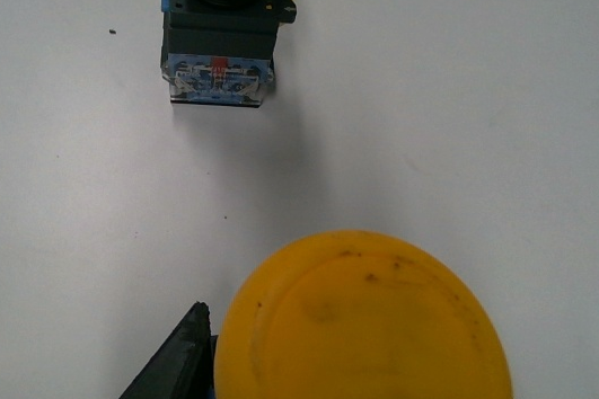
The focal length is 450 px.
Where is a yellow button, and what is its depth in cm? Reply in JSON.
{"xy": [360, 365], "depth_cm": 5.9}
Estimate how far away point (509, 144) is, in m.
0.170
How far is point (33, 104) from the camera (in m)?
0.145
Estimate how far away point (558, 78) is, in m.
0.188
